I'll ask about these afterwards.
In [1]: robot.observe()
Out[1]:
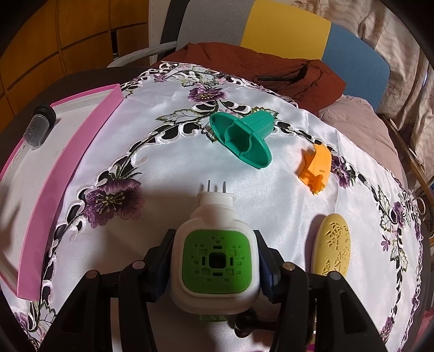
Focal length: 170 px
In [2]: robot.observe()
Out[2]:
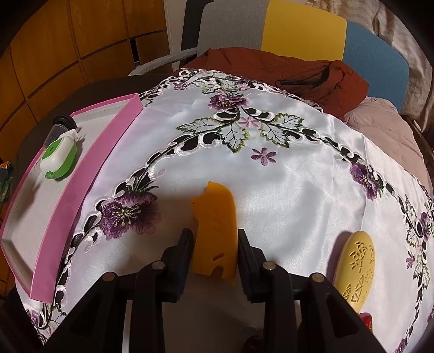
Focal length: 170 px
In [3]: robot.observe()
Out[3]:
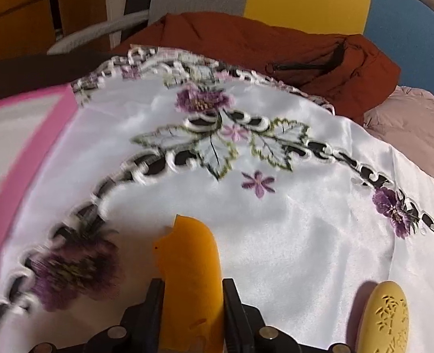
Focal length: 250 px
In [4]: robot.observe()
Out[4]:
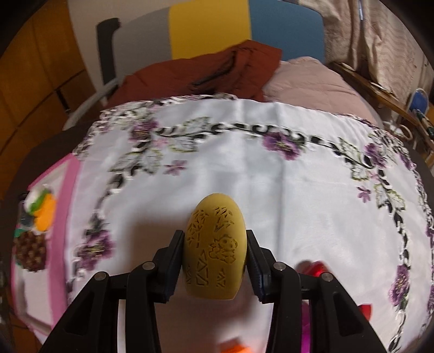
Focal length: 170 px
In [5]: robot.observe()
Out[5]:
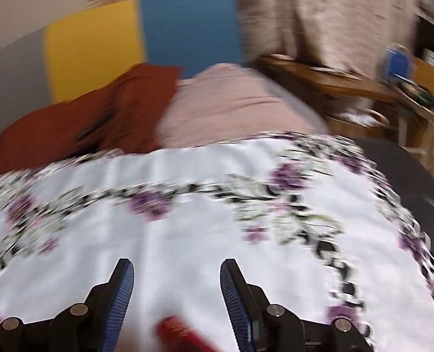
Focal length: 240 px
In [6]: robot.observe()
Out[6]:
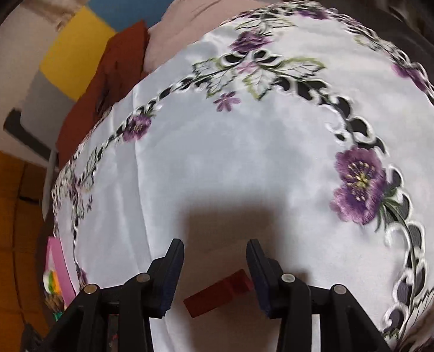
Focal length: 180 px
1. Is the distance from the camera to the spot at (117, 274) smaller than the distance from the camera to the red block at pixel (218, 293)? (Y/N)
N
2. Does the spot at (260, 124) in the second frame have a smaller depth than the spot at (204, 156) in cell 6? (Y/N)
N
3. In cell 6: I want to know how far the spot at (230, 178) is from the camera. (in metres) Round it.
0.15 m
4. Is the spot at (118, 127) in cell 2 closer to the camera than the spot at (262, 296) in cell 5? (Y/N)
N
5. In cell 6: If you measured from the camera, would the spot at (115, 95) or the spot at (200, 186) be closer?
the spot at (200, 186)
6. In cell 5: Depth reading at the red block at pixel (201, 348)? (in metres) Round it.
0.15 m
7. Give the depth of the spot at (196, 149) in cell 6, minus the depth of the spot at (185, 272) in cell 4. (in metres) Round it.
0.09 m
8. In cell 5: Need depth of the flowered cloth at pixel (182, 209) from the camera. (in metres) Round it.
0.30 m
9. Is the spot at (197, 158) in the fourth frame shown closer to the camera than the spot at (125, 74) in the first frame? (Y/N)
Y
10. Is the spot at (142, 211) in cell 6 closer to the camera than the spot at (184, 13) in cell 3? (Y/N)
Y
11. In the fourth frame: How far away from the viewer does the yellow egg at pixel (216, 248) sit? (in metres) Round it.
0.09 m
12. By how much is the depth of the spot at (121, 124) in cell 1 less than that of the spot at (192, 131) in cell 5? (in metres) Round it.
0.34 m
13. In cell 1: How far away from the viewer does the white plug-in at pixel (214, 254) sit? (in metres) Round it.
0.08 m
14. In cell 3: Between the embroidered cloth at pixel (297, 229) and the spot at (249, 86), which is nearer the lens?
the embroidered cloth at pixel (297, 229)
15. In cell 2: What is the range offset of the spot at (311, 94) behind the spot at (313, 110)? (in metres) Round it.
0.12 m
